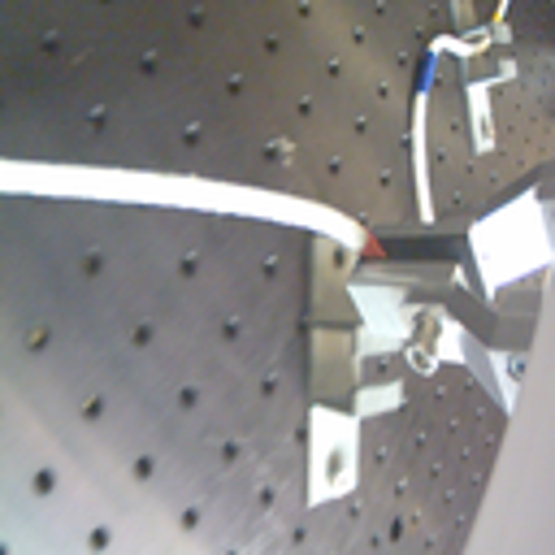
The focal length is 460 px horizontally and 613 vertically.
The clip located at (336,370) is at a depth of 20.1 cm.
Measured in 3D, the distance from point (127,244) to the clip located at (336,370) is 10.0 cm.
Of point (270,145) and point (140,344), the one nearer the lens is point (140,344).
In camera coordinates, point (453,461) has a depth of 27.1 cm.
